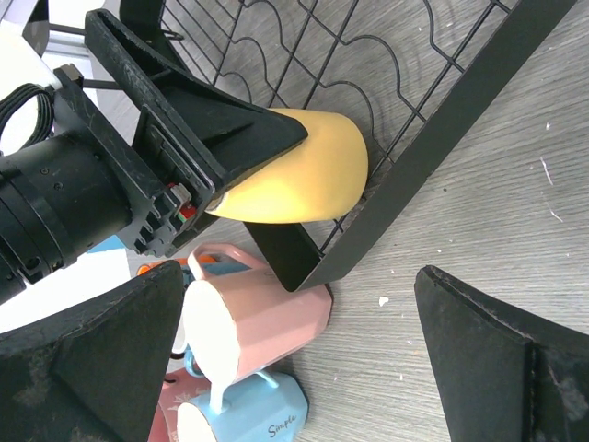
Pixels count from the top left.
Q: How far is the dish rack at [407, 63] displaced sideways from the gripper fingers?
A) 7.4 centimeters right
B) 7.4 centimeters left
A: A
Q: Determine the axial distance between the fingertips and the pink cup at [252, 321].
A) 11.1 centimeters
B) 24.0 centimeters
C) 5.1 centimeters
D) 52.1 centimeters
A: C
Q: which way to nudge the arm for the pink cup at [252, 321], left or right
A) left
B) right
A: A
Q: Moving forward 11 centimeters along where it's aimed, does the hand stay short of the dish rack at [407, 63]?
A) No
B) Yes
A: B
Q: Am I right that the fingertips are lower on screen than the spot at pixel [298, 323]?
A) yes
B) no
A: B
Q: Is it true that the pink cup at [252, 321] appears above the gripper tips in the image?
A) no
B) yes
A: A
